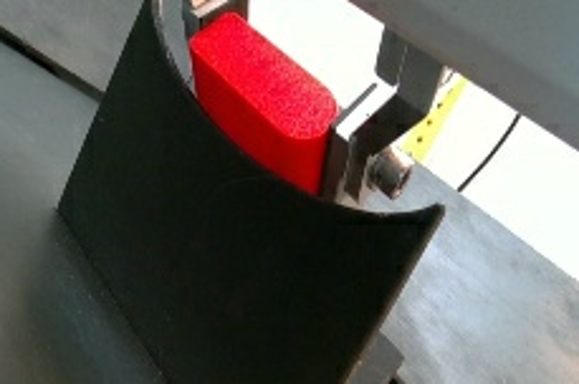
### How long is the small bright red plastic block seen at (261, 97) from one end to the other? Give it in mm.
51 mm

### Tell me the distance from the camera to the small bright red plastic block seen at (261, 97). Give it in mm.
113 mm

